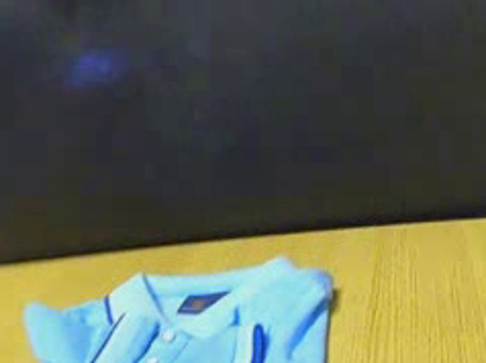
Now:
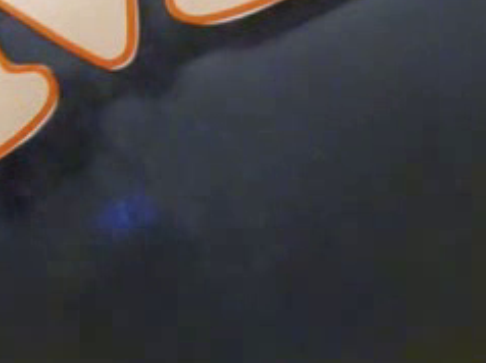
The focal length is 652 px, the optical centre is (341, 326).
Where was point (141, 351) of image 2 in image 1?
[121, 140]
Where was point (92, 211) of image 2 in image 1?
[127, 27]
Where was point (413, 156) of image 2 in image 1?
[368, 44]
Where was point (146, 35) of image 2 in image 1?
out of view
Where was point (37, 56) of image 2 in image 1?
out of view
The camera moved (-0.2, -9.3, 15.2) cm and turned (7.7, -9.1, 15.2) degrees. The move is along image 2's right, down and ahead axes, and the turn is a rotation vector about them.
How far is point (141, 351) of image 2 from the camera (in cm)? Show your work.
Same point in image 1: (121, 140)
Lens distortion: too large to triangulate
Estimated depth: about 46.7 cm
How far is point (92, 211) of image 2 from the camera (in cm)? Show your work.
Same point in image 1: (127, 27)
Lens distortion: too large to triangulate
Estimated depth: about 41.4 cm
